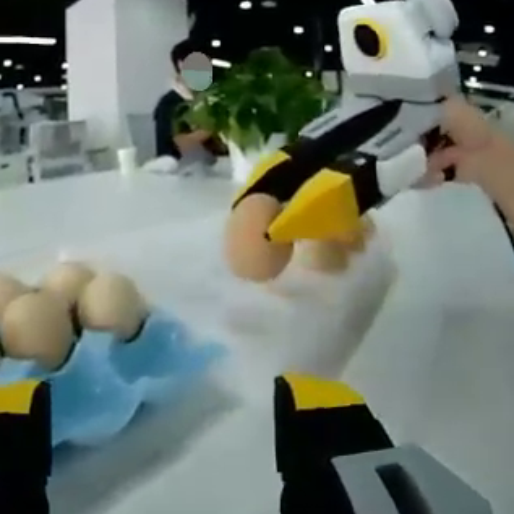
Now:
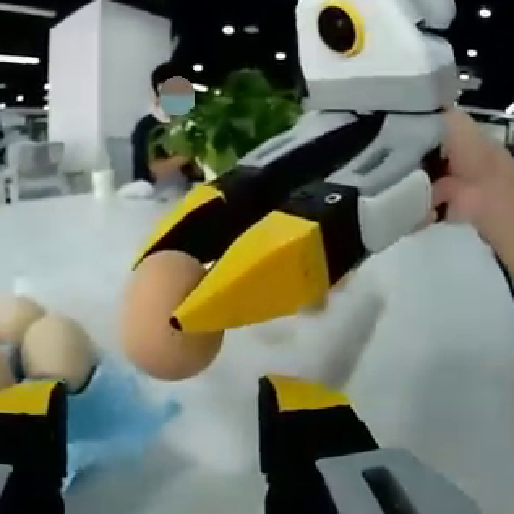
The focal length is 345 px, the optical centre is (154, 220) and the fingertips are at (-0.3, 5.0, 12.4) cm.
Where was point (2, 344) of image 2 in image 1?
[60, 302]
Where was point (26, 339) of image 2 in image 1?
[82, 296]
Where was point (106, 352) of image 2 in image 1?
[155, 305]
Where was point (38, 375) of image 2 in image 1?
[96, 326]
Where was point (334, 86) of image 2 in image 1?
[366, 79]
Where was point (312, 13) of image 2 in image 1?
[349, 27]
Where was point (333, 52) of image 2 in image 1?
[365, 56]
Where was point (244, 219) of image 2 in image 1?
[305, 174]
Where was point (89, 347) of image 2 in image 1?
[140, 302]
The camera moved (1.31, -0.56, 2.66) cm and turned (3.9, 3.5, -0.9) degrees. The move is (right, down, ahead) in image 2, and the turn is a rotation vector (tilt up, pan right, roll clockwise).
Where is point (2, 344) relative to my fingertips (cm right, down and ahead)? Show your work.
In image 1: (60, 302)
Lens distortion: too large to triangulate
Depth ≈ 17.8 cm
Right of the camera ≈ -8.9 cm
Down from the camera ≈ 7.2 cm
Offset = (right, down, depth) - fingertips = (-8.9, 7.2, 17.8) - (-0.3, 5.0, 12.4) = (-8.6, 2.2, 5.4) cm
If I closed now, would that point be between the fingertips? no
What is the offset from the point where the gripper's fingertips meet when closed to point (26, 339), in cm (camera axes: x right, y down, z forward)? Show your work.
In image 1: (82, 296)
Lens distortion: too large to triangulate
Depth ≈ 16.4 cm
Right of the camera ≈ -6.7 cm
Down from the camera ≈ 6.2 cm
Offset = (right, down, depth) - fingertips = (-6.7, 6.2, 16.4) - (-0.3, 5.0, 12.4) = (-6.4, 1.2, 4.0) cm
If I closed now, would that point be between the fingertips? no
